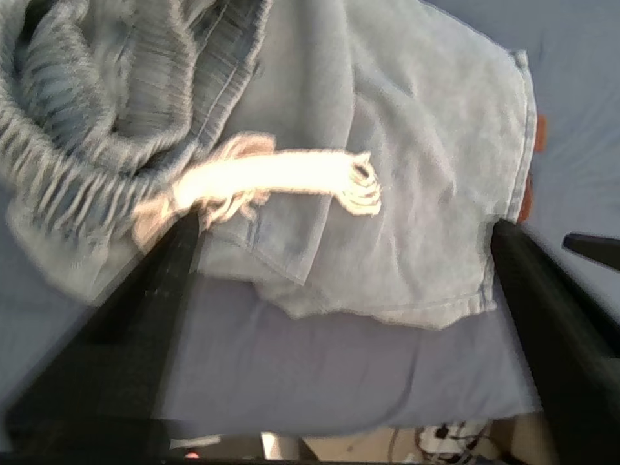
Q: How much farther off is the garment located at (416, 161) than the drawstring located at (279, 177), in metres?
A: 0.113 metres
Q: What is the depth value of the spot at (582, 77), in metres?
A: 0.560 metres
Q: Which is nearer to the camera, would you say: the spot at (57, 334) or the spot at (294, 385)?
A: the spot at (57, 334)
